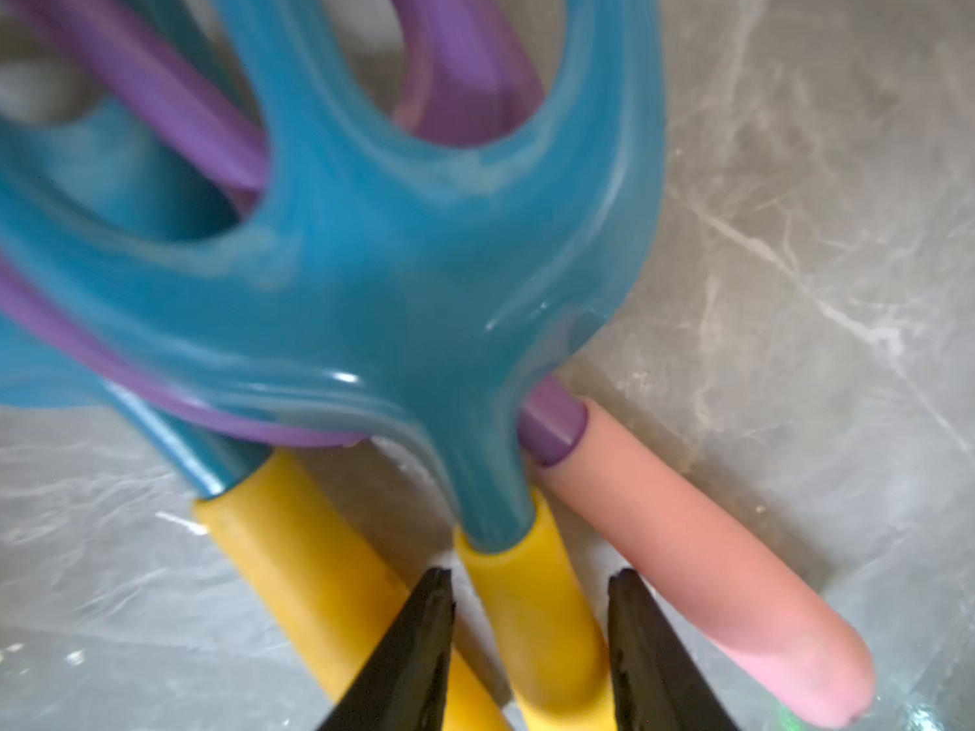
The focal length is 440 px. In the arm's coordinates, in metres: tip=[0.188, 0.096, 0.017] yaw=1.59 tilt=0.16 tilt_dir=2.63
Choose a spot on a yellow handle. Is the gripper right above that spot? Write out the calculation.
Yellow handle: pixel (546, 628)
Where the gripper would land: (522, 593)
Error right in the picture: about 0.003 m
Error up in the picture: about 0.008 m, ignoring height (the point only appears below the landing spot because of the viewpoint)
Picture right, in the arm's axes = (cos(yaw), sin(yaw)) = (cos(1.59), sin(1.59)) = (-0.019, 1.000)
Picture up, in the arm's axes = (-sin(yaw), cos(yaw)) = (-1.000, -0.019)
Move = error right * picture right + error up * picture up = 0.003 * (-0.019, 1.000) + 0.008 * (-1.000, -0.019) = (-0.008, 0.003) m
New position = tip + move = (0.188, 0.096) + (-0.008, 0.003) = (0.180, 0.099) m
Length of the move = sqrt((-0.008)^2 + 0.003^2) = 0.009 m
Lined up (within 0.02 m)? 0.009 < 0.02, so yes
